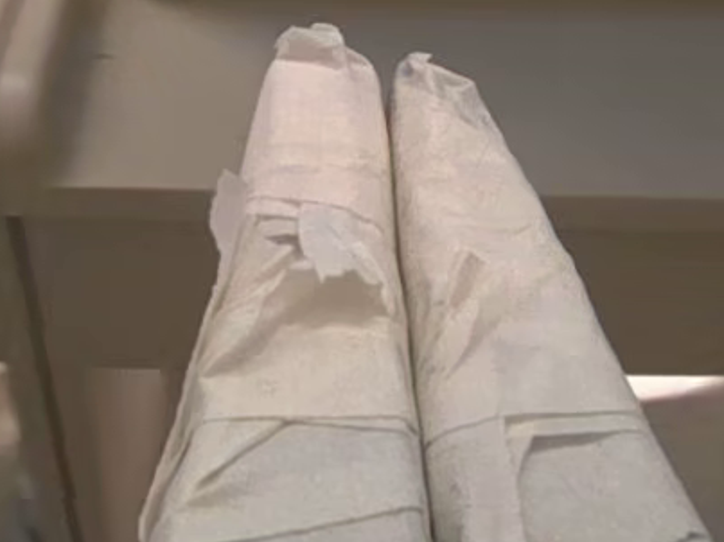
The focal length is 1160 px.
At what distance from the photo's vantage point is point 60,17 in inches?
15.00

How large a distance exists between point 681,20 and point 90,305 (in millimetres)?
241

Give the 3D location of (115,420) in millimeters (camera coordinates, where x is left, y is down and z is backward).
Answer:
(109, 65, -513)

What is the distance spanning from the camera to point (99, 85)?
0.395 metres

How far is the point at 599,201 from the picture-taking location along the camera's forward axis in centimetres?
37.5

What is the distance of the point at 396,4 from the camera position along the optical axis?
434 millimetres

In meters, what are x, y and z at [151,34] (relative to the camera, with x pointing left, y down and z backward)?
(0.077, -0.086, -0.417)

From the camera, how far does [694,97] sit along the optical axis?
16.06 inches

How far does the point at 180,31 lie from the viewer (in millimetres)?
419

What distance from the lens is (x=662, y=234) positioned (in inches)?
15.14

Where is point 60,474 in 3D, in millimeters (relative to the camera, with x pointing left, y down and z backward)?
(128, 85, -491)

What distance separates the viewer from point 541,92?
1.329 feet

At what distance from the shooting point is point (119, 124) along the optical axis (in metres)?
0.382
